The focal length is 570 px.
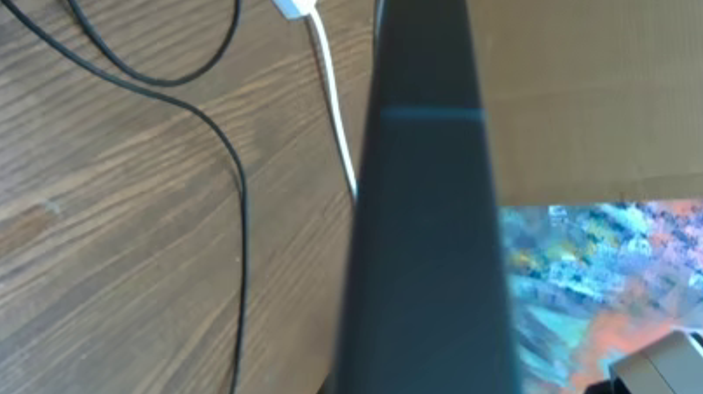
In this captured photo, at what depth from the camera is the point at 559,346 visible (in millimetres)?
1216

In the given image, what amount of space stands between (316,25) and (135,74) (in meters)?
0.249

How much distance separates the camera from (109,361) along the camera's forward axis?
16.54 inches

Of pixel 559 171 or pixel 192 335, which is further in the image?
pixel 559 171

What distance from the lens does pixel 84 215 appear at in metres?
0.410

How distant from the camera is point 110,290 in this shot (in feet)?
1.391

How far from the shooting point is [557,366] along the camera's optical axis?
1241mm

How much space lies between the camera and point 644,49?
0.851 metres

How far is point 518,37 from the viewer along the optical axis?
3.044 feet

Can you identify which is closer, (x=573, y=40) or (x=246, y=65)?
(x=246, y=65)

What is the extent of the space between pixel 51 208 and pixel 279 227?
0.756ft

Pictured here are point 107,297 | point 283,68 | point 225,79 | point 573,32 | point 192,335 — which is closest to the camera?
point 107,297

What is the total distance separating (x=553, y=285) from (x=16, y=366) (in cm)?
100.1

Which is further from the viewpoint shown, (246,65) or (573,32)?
(573,32)

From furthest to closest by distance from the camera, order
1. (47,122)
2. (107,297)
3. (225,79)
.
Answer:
(225,79)
(107,297)
(47,122)

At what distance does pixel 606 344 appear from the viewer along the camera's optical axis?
45.74 inches

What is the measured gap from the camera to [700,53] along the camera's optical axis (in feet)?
2.685

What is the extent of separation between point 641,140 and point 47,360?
2.917 ft

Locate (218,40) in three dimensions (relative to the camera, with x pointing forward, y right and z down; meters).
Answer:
(0.524, -0.122, -0.144)

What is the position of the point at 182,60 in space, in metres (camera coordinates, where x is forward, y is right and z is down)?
(0.489, -0.144, -0.118)

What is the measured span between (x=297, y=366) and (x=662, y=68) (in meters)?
0.707

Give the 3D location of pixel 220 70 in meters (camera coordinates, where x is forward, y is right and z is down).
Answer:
(0.525, -0.120, -0.117)

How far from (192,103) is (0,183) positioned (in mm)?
170
